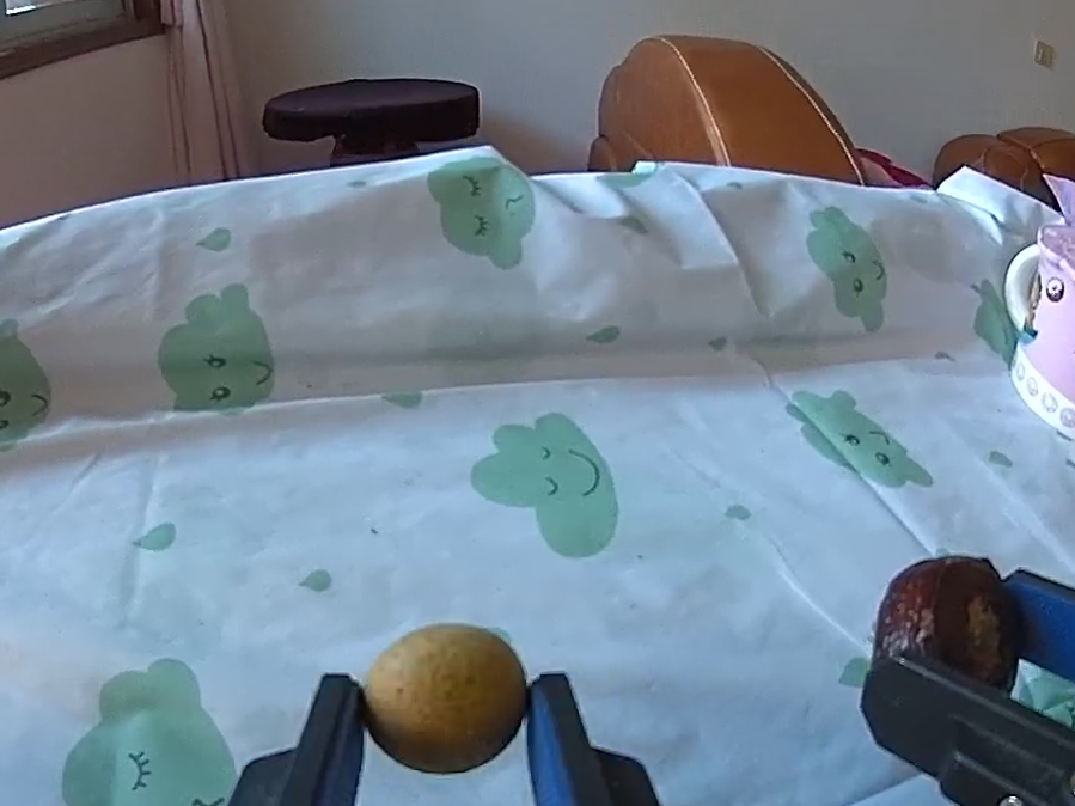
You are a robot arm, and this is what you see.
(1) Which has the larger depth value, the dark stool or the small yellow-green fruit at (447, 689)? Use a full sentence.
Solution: Comparing the dark stool with the small yellow-green fruit at (447, 689), the object at greater depth is the dark stool.
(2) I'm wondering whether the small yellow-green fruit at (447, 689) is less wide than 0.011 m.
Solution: No.
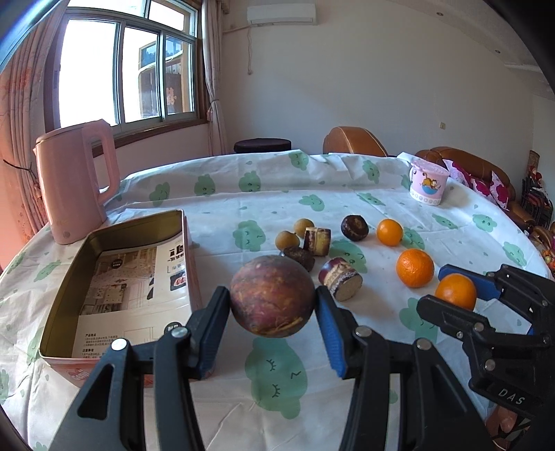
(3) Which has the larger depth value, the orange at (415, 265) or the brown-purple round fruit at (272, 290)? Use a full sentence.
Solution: Comparing the orange at (415, 265) with the brown-purple round fruit at (272, 290), the object at greater depth is the orange.
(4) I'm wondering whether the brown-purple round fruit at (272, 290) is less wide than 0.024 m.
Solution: No.
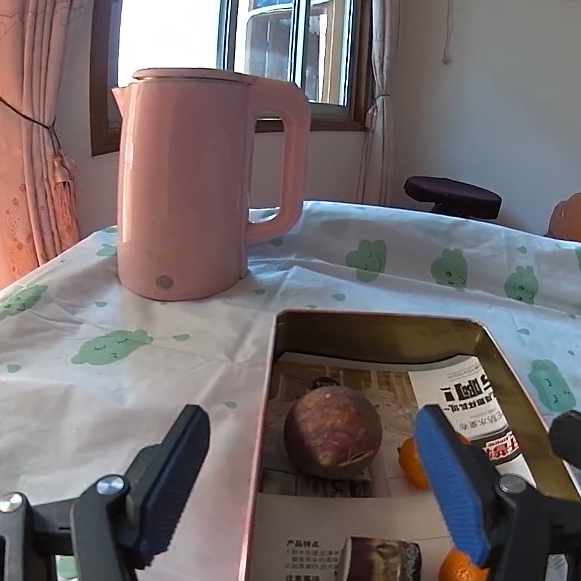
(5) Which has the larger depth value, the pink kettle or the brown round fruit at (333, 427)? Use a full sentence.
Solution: Comparing the pink kettle with the brown round fruit at (333, 427), the object at greater depth is the pink kettle.
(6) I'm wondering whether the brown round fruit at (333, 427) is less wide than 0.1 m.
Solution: Yes.
